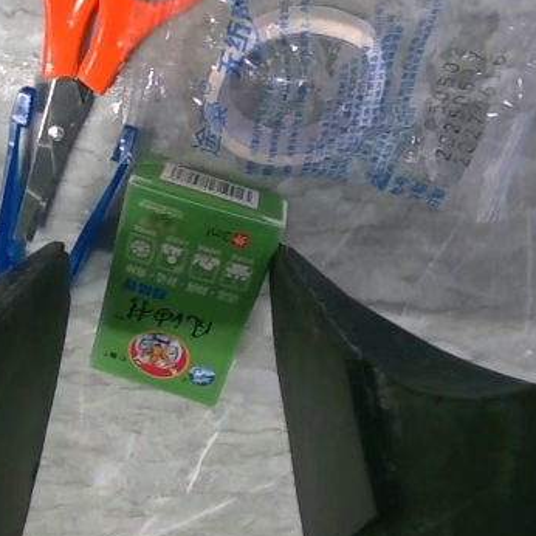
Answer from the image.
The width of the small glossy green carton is 3.3cm.
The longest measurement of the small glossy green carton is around 5.5cm.
